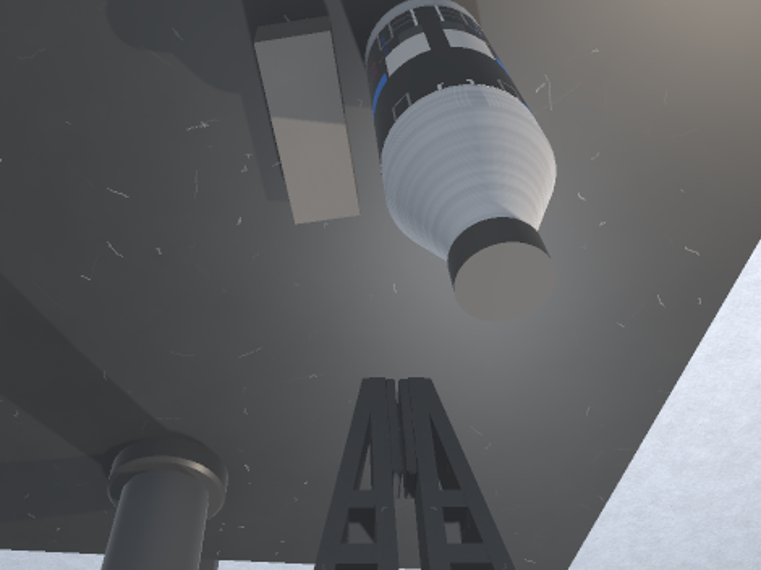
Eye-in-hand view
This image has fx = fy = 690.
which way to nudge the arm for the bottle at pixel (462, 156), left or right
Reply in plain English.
Relative to my fingers, the bottle at pixel (462, 156) is on my right.

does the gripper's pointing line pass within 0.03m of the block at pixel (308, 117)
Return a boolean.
False

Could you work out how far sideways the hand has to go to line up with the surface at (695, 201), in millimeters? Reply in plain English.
The lateral shift required before the jaws line up with the surface at (695, 201) is 203mm right.

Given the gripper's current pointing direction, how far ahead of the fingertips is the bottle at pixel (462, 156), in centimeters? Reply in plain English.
For the fingertips to be even with the bottle at pixel (462, 156), the arm must advance 11.1cm.

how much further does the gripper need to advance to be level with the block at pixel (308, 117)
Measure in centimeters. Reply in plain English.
Counting only the direction the gripper points, the block at pixel (308, 117) is ahead of the jaw tips by 23.3cm.

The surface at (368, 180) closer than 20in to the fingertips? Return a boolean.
True

